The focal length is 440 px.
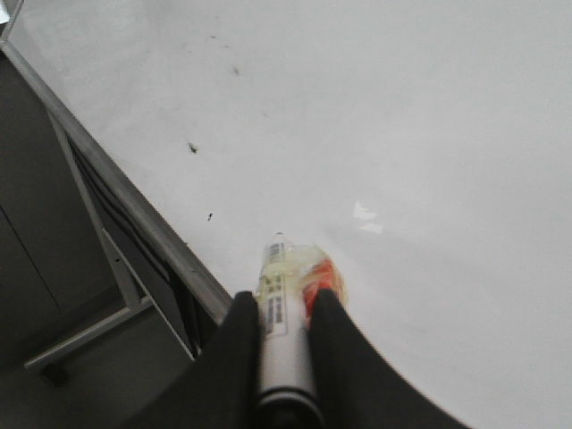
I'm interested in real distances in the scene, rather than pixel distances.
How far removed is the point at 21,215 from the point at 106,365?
507mm

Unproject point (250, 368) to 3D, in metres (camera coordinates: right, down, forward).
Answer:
(-0.007, 0.031, 0.083)

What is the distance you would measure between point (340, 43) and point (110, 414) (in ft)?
3.888

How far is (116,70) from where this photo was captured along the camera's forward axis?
1.484 ft

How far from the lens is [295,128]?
29.1 cm

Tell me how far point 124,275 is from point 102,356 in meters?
0.257

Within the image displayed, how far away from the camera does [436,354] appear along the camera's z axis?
21.0 cm

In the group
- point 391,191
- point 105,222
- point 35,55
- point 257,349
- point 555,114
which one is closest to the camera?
point 257,349

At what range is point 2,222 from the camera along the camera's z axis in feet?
3.093

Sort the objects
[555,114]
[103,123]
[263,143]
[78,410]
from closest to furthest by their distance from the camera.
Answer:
[555,114] → [263,143] → [103,123] → [78,410]

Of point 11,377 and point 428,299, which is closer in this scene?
point 428,299

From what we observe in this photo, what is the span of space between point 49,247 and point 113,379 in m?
0.418

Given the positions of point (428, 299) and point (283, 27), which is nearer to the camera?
point (428, 299)

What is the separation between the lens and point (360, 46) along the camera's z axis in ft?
0.889

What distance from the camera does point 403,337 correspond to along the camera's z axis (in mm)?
221

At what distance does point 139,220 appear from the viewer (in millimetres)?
369

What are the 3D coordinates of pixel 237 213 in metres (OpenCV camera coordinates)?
(-0.037, 0.006, 0.309)

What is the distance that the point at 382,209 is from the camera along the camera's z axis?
24.2 centimetres

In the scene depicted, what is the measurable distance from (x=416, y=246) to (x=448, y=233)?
17 millimetres

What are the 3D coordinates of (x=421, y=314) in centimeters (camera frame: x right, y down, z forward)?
(6.5, 5.4, 21.8)

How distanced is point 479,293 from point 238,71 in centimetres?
23.4

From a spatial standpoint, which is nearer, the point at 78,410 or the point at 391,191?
the point at 391,191

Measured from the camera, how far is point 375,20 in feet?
0.879
